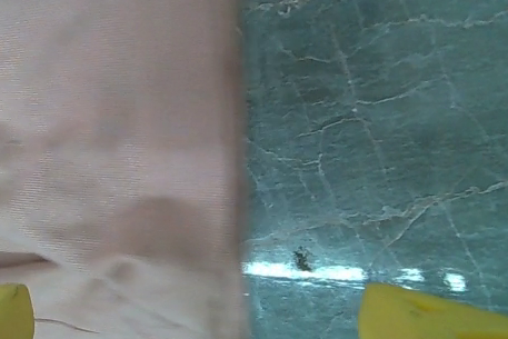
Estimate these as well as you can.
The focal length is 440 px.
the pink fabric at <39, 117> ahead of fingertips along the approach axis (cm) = 6.5
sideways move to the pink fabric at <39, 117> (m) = left: 0.052
